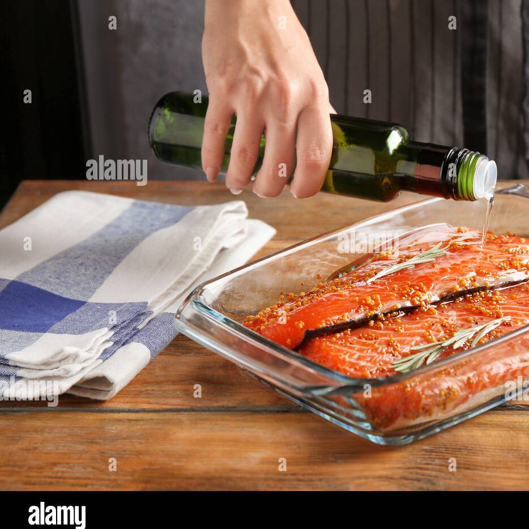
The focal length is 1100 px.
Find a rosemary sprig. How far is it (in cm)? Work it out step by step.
Location: (442, 345)
Endpoints: (393, 367), (508, 318)
Apparent size = √((508 - 393)² + (367 - 318)²) = 125 px
Physical size ≈ 7.8 cm
Depth = focal length × physical size / apparent size = 1100 × 7.8 / 125 = 68.6 cm
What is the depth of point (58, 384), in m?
0.692
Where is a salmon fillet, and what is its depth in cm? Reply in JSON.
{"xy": [407, 282], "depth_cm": 75.3}
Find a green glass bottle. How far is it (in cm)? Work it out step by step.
Location: (352, 154)
Endpoints: (149, 127), (493, 180)
Apparent size = √((493 - 149)² + (180 - 127)²) = 348 px
Physical size ≈ 24.6 cm
Depth = focal length × physical size / apparent size = 1100 × 24.6 / 348 = 77.8 cm
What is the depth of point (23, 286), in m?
0.816
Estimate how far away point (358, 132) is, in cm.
77.8
